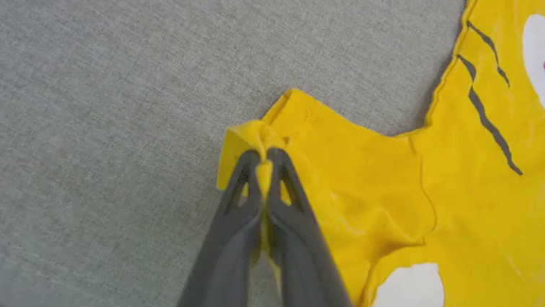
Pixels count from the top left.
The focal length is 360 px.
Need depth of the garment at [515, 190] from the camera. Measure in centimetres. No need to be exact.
22 cm
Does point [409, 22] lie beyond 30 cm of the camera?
no
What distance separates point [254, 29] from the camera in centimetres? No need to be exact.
17 cm
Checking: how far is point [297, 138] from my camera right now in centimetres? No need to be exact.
17 cm
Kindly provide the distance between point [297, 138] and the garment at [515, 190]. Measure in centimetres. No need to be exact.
14 cm
